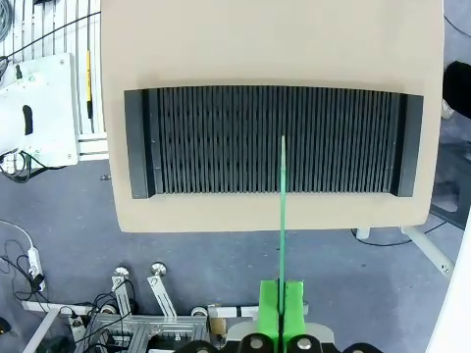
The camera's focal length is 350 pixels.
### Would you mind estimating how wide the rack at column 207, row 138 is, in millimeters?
178 millimeters.

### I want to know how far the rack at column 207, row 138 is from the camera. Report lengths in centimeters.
56.0 centimeters.

